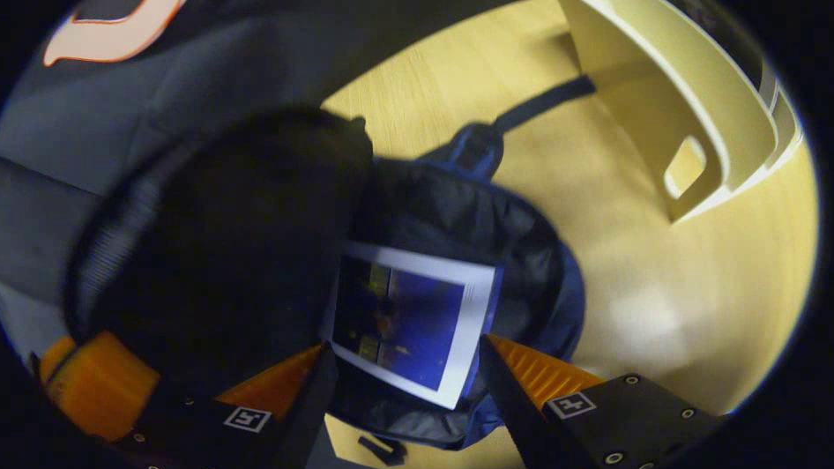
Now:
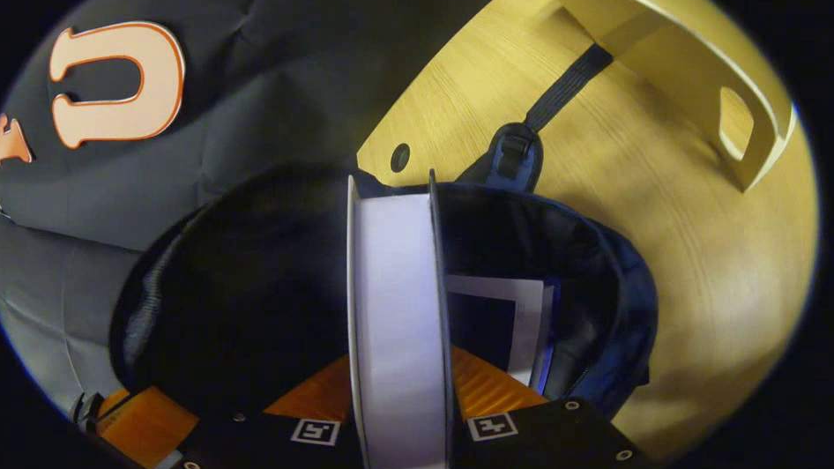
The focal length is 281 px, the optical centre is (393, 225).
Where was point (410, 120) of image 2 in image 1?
[373, 95]
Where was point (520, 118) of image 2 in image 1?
[489, 119]
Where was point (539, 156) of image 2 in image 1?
[499, 156]
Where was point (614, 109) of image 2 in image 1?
[575, 132]
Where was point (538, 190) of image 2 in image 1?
[495, 186]
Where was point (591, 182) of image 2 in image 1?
[538, 188]
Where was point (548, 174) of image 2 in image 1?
[501, 173]
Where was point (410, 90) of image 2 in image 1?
[381, 68]
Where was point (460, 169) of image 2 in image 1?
[418, 151]
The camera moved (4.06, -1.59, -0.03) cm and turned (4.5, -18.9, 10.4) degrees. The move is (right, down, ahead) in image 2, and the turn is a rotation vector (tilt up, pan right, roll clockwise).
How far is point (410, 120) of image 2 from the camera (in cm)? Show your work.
Same point in image 1: (373, 95)
Lens distortion: too large to triangulate
Depth ≈ 46.4 cm
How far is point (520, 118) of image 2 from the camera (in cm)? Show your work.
Same point in image 1: (489, 119)
Lens distortion: too large to triangulate
Depth ≈ 27.7 cm
